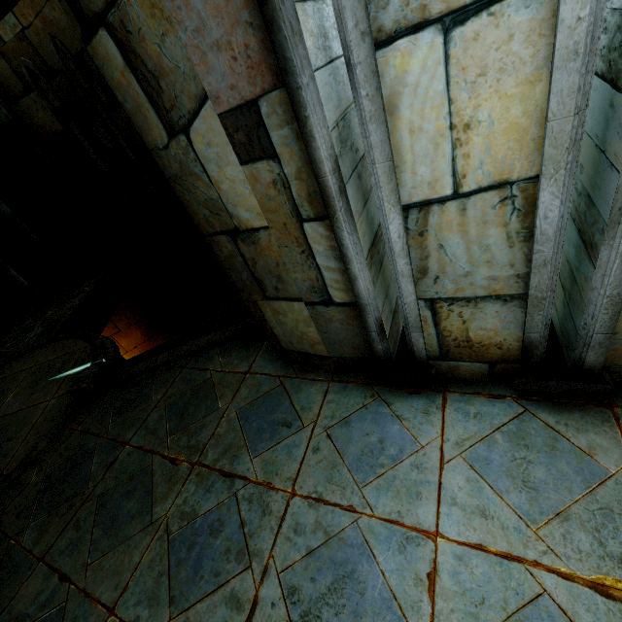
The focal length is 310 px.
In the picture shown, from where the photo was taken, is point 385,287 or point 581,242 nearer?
point 581,242

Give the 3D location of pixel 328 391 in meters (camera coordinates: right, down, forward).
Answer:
(0.16, 0.70, 2.70)

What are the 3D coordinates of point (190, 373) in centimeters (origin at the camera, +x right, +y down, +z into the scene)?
(-137, 71, 353)

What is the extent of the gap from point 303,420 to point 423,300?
1.38 metres

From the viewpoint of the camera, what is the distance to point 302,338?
2.70 m

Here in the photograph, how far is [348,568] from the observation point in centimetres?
175

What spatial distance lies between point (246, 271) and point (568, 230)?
214cm

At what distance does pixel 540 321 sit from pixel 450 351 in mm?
586

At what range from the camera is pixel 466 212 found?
1.50 m

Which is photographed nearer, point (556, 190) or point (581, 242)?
point (556, 190)

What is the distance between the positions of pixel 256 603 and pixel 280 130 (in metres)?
2.56

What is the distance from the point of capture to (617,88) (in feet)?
4.00

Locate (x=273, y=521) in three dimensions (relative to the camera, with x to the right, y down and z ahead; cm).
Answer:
(-25, 140, 206)

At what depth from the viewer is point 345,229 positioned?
1737mm

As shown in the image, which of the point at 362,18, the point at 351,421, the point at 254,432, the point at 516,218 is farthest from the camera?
the point at 254,432

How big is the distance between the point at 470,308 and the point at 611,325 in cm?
65

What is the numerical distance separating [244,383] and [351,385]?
1114mm

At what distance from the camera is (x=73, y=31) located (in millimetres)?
4391

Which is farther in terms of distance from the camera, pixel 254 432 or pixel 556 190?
pixel 254 432

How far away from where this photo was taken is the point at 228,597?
1837mm

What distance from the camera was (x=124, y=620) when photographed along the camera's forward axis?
1.93 metres

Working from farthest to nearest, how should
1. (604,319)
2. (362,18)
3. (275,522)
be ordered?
(275,522) → (604,319) → (362,18)

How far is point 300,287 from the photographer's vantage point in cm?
223
